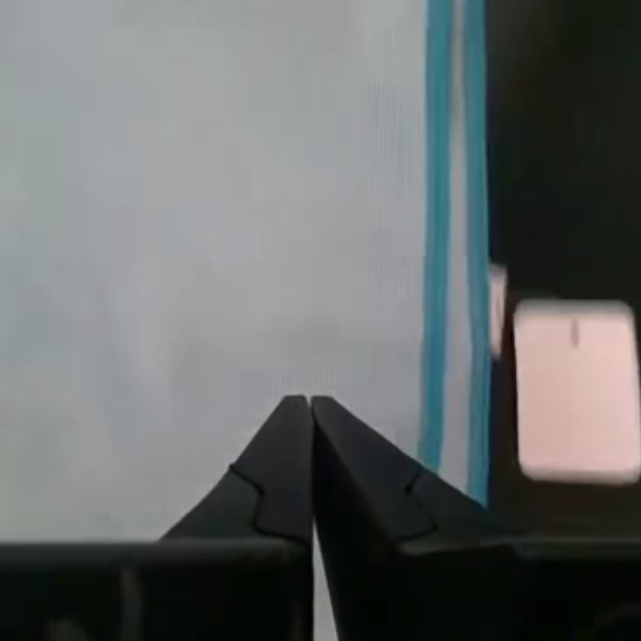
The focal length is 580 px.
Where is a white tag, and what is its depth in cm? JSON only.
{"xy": [576, 337], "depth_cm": 18.5}
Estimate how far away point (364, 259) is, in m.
0.194
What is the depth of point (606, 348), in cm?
18.3
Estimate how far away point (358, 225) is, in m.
0.197
